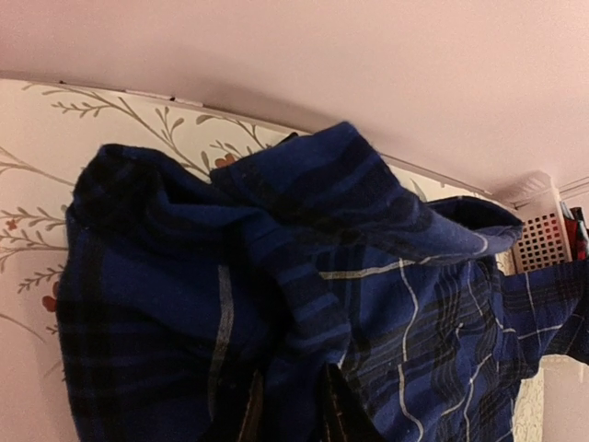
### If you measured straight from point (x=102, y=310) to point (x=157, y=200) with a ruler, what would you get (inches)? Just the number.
1.5

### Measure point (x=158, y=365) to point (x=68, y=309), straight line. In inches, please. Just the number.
1.3

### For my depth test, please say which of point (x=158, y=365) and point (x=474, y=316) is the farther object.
point (x=474, y=316)

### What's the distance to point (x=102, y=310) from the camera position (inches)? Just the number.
3.1

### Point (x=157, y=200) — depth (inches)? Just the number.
3.2

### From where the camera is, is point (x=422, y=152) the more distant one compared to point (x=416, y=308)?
Yes

